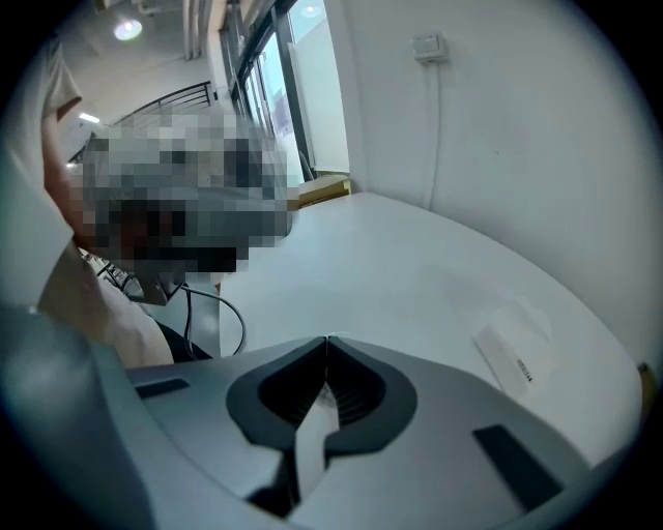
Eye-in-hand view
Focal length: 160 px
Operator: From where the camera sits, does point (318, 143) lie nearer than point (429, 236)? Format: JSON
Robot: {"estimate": false}
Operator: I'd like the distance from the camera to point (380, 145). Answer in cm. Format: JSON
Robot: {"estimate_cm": 47.4}
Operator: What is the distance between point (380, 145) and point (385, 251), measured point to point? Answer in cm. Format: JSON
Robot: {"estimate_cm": 43.7}
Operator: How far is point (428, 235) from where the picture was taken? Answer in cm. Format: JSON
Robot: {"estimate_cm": 32.6}
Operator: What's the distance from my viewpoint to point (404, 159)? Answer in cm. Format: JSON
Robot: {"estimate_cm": 44.1}
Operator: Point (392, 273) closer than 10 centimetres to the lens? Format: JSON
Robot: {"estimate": false}
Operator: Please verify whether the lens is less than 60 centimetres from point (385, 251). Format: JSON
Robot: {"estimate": true}
